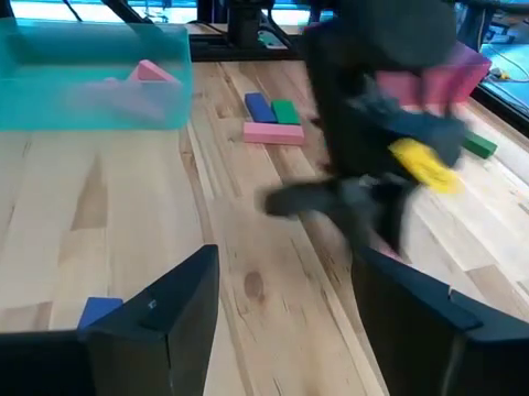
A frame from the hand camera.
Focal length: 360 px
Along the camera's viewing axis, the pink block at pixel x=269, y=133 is 442 mm out.
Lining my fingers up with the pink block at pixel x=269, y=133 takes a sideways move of 1 mm left.
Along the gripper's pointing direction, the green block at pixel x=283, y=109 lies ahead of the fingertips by 406 mm.
